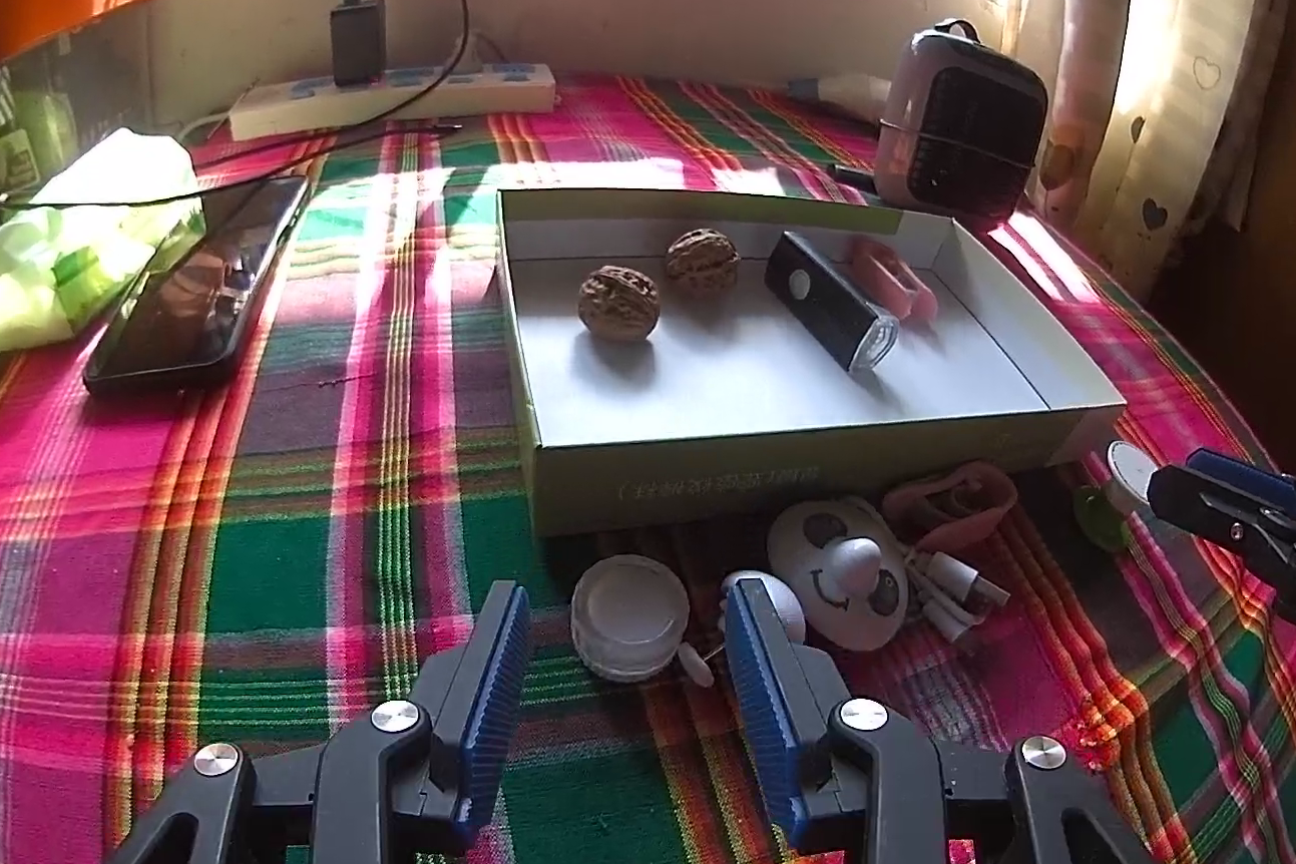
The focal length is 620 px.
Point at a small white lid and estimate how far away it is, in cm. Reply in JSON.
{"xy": [628, 601], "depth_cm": 14.0}
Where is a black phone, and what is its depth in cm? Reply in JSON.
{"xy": [183, 317], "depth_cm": 21.1}
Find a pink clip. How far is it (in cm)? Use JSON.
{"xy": [879, 272], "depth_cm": 26.8}
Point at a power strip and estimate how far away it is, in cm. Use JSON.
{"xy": [306, 104], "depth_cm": 36.4}
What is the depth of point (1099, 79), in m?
0.376
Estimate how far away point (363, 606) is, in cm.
14.7
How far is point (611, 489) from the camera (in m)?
0.157
